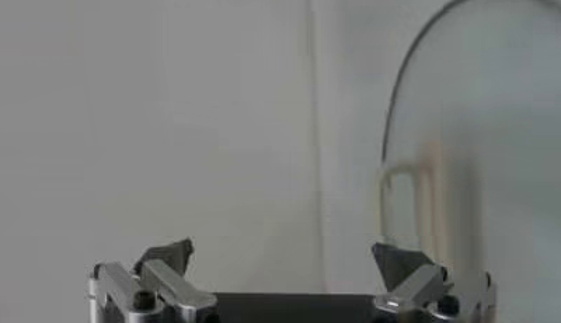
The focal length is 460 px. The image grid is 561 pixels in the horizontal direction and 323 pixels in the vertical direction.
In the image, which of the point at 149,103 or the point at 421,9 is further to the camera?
the point at 149,103

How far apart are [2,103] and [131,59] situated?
7.69 inches

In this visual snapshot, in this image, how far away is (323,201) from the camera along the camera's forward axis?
0.701 meters

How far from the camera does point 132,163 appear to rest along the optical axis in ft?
2.233

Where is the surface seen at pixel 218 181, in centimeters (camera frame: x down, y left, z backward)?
(3.0, 9.5, -69.9)

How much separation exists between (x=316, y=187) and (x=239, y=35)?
0.257 metres

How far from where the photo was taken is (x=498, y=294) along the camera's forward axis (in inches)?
12.18

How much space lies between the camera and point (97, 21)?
2.139ft

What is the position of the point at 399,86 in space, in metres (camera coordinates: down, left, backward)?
(-0.069, -0.108, -0.424)

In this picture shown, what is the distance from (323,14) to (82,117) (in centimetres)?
37.8

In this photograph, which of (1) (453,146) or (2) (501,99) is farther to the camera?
(1) (453,146)

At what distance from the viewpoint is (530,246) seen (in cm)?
27.6

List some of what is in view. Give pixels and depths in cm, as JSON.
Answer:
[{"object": "cover", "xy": [558, 186], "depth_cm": 25.1}]

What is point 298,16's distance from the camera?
690 millimetres

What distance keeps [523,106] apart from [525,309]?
0.122 m

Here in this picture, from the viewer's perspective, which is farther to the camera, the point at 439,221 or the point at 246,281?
the point at 246,281

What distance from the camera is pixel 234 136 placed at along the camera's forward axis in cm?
69.6

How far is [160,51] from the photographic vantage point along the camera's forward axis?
669 millimetres
